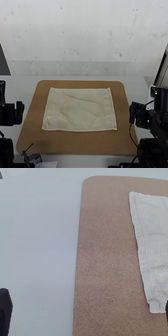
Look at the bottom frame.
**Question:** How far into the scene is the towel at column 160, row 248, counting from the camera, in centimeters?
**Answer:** 33.6 cm

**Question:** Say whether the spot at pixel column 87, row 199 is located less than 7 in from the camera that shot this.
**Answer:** nope

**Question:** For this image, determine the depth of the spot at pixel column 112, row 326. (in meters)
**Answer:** 0.271 m

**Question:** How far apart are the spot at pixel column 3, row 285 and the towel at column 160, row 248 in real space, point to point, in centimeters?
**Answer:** 29.6 cm

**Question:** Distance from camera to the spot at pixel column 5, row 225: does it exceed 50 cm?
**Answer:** nope

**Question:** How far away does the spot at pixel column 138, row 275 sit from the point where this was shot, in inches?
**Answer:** 12.3 in

